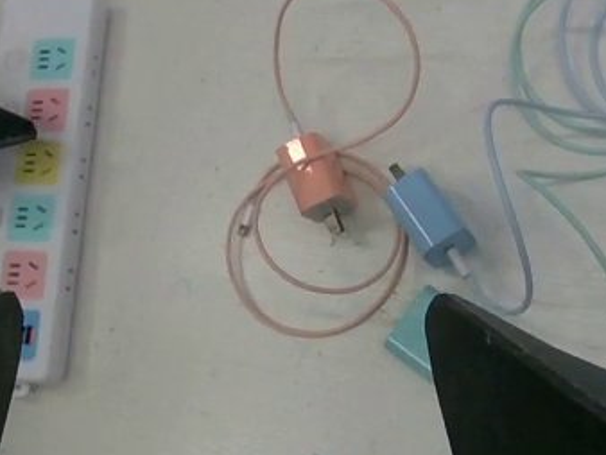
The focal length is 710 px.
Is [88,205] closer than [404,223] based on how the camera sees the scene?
No

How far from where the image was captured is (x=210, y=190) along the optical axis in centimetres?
47.8

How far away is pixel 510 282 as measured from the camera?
0.391 m

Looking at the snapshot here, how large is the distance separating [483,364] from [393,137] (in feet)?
1.071

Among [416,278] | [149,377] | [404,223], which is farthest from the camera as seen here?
[149,377]

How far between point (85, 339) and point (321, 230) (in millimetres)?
190

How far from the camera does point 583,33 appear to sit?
16.02 inches

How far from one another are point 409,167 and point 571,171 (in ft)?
0.288

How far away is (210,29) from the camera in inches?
20.10

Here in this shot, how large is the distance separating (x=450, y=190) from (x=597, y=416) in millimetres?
336

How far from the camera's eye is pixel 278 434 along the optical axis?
1.376 ft

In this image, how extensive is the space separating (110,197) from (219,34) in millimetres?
143

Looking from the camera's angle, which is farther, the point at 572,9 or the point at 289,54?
the point at 289,54

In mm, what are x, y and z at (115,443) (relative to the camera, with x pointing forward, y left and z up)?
(460, 125, -144)

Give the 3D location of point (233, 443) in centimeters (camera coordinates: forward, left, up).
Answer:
(42.9, 4.3, -13.2)

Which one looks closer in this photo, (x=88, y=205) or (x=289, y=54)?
(x=289, y=54)

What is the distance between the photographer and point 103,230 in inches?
19.95

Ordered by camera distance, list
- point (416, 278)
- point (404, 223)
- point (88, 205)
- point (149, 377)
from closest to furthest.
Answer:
point (404, 223), point (416, 278), point (149, 377), point (88, 205)

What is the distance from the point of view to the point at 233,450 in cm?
42.8

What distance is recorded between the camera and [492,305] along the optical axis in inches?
15.42

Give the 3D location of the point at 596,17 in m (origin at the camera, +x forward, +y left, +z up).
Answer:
(0.406, -0.161, 0.117)

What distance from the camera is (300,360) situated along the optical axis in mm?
425

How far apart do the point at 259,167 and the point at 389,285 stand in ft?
0.394
